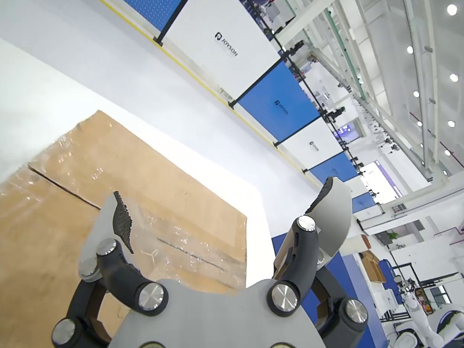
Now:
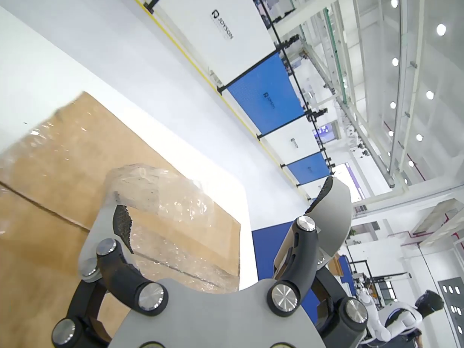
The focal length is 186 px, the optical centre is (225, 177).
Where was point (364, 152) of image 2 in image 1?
[393, 147]
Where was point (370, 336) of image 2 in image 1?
[421, 345]
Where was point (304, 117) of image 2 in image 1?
[320, 119]
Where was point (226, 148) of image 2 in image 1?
[244, 159]
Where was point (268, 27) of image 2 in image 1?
[270, 39]
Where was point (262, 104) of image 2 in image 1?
[275, 112]
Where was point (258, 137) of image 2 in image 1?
[274, 144]
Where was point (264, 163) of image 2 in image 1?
[284, 170]
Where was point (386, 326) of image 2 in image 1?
[438, 332]
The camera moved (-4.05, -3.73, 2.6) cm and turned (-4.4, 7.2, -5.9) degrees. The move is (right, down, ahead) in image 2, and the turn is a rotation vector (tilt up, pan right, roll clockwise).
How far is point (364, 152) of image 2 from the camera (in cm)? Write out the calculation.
Match in image 1: (393, 147)
Lens distortion: too large to triangulate
Depth ≈ 625.0 cm
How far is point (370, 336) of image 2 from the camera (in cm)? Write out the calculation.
Match in image 1: (421, 345)
Lens distortion: too large to triangulate
Depth ≈ 145.7 cm
